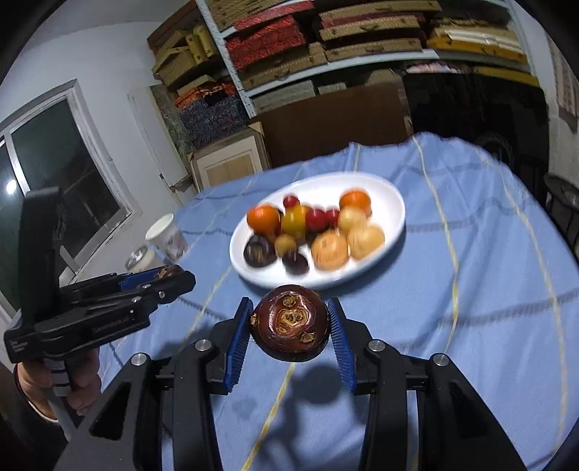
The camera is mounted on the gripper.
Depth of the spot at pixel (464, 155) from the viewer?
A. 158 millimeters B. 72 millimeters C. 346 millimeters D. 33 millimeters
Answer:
C
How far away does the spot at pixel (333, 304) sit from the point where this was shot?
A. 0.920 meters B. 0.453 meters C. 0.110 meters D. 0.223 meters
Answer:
C
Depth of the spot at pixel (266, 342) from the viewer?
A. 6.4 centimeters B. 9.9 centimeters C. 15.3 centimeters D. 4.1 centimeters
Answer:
B
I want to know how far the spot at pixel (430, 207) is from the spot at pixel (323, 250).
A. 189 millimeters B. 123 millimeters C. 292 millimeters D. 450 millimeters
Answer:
A
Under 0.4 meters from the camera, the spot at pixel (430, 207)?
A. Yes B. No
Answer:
A
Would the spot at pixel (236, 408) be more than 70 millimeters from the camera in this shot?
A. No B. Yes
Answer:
B
